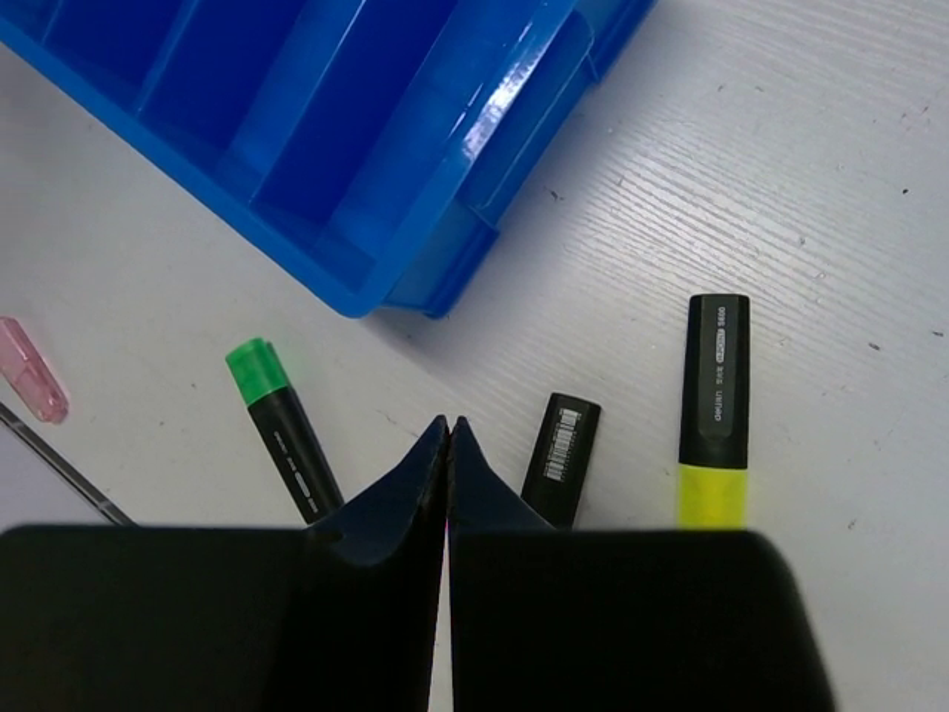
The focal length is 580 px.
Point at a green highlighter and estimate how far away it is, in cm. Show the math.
Pixel: (283, 423)
Opposite edges: (263, 440), (307, 419)
Size in pixels = √((307 - 263)² + (440 - 419)²) = 49 px
Real size ≈ 2.6 cm
Distance = focal length × real size / size in pixels = 580 × 2.6 / 49 = 30.8 cm
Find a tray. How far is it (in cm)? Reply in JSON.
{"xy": [372, 165], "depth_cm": 30.2}
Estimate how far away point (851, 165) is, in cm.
23.5
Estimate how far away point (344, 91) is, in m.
0.261
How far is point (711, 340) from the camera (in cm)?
24.3
